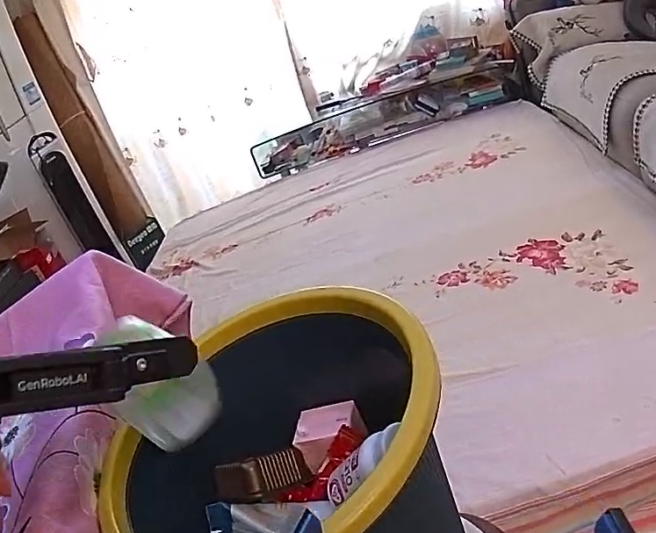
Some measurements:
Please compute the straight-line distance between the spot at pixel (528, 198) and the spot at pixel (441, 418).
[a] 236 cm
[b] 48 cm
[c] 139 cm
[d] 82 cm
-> [d]
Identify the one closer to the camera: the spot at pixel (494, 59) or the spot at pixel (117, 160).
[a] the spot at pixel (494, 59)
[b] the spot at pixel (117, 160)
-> [a]
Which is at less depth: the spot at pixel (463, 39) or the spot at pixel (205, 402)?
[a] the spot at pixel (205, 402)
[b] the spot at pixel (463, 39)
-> [a]
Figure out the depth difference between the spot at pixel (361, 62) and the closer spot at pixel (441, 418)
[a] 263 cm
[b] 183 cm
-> [b]
